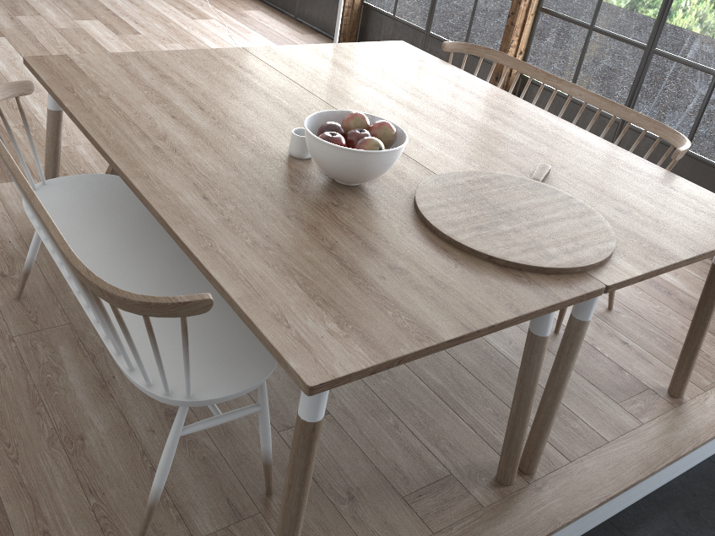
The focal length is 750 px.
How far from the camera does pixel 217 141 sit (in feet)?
7.80

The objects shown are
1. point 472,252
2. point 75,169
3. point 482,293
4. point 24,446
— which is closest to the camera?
point 482,293

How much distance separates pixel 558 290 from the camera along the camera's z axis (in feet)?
6.31

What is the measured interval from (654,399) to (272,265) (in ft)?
5.76

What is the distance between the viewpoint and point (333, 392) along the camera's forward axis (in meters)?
2.58

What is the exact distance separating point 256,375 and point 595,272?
0.95 metres

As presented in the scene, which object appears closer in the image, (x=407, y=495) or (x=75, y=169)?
(x=407, y=495)

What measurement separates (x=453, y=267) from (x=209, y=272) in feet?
2.06

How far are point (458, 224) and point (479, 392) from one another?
0.85m

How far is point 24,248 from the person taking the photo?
118 inches

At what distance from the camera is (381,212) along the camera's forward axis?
2139mm

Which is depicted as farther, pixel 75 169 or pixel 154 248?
pixel 75 169

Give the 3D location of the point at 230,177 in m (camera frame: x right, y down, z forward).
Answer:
(-0.38, -0.27, 2.17)

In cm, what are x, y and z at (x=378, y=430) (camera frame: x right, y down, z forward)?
(7, 53, 246)

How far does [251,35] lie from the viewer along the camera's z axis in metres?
6.16

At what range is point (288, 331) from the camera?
160 cm

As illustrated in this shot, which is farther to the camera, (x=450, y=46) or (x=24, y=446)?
(x=450, y=46)

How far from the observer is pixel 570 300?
1.90 metres

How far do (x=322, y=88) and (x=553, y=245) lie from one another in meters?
1.31

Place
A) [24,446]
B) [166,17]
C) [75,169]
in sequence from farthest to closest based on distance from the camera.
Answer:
[166,17] > [75,169] > [24,446]

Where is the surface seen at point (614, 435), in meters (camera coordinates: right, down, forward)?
(0.89, 0.58, 2.64)

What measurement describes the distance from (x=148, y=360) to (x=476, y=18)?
13.0 feet

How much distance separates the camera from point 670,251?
222cm
